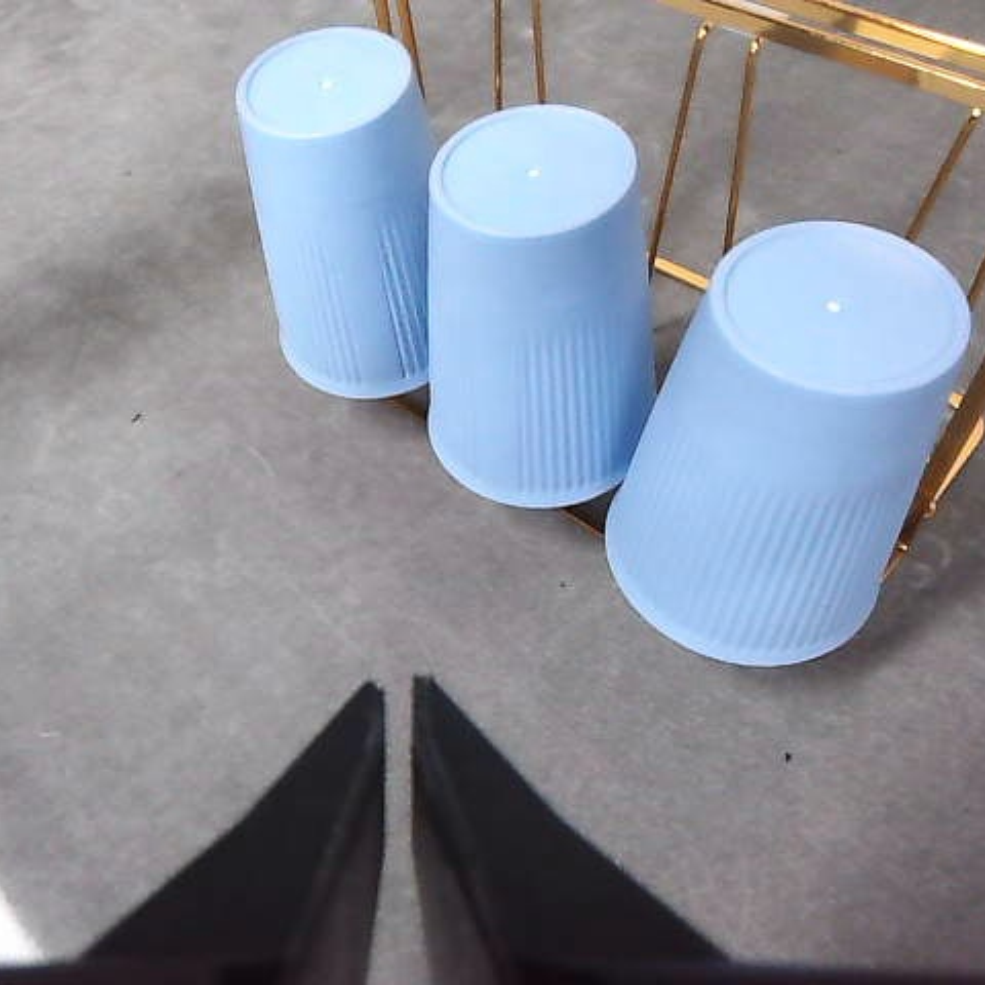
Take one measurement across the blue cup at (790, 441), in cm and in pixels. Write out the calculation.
Real size ≈ 5.8 cm
Opposite edges: (662, 394), (914, 487)
Size in pixels = sqrt((914 - 662)^2 + (487 - 394)^2) = 269 px
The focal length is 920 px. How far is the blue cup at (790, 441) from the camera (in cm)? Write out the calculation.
Distance from the camera = focal length * real size / size in pixels = 920 * 5.8 / 269 = 19.8 cm
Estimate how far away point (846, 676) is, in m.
0.309
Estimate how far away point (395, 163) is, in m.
0.287
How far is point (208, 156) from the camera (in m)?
0.524
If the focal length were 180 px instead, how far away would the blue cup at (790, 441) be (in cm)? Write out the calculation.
Distance from the camera = focal length * real size / size in pixels = 180 * 5.8 / 269 = 3.9 cm
